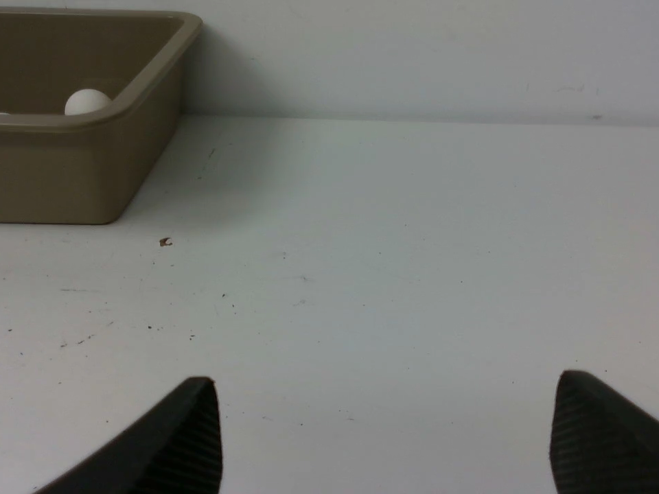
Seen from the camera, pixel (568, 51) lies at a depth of 21.0 inches.
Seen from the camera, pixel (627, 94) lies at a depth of 21.6 inches.
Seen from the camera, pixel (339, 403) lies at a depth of 11.9 inches.
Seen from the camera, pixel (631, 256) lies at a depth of 15.4 inches.
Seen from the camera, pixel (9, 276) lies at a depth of 15.6 inches.
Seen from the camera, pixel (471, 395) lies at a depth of 11.9 inches.
